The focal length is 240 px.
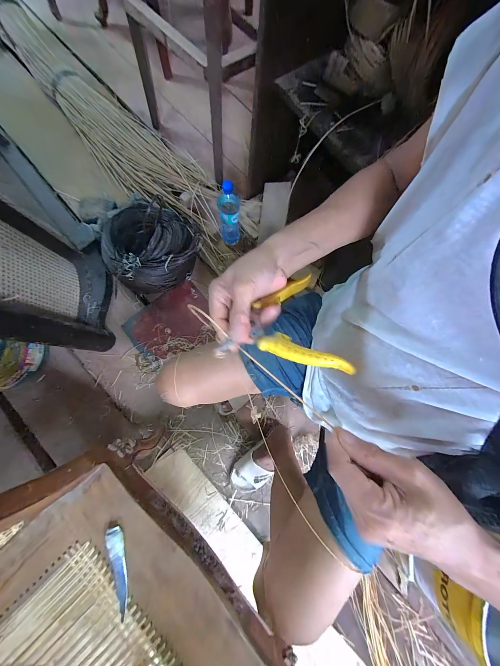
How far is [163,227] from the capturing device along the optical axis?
78.5 cm

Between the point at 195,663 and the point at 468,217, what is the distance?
0.699 m

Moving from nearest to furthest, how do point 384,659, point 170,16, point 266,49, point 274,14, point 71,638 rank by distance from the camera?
point 71,638, point 274,14, point 266,49, point 384,659, point 170,16

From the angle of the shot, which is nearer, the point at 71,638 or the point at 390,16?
the point at 71,638

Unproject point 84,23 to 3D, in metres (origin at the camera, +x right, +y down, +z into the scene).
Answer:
(-0.768, -1.442, 1.098)

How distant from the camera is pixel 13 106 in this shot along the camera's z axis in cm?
122.6

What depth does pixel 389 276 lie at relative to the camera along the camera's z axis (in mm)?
264

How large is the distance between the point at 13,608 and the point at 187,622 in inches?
11.25

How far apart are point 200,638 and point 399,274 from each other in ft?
2.052

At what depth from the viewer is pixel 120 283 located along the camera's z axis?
31.61 inches

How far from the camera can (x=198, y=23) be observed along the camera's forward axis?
111.3cm

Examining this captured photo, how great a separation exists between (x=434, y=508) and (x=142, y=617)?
1.665ft

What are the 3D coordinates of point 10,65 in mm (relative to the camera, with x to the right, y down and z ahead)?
(-1097, -1225, 1081)

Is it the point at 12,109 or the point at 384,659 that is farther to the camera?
the point at 12,109

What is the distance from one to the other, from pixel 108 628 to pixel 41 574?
0.143m

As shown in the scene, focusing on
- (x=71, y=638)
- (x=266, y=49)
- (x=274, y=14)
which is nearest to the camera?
(x=71, y=638)

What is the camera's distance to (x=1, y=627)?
379 mm

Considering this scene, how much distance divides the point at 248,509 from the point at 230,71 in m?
1.320

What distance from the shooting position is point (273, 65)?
59.0cm

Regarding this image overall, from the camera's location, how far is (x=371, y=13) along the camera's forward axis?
0.492m

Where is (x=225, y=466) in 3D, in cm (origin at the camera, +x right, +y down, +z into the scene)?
(-8.5, 45.8, 81.0)

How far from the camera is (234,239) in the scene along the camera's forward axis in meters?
0.946

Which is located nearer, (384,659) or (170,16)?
(384,659)
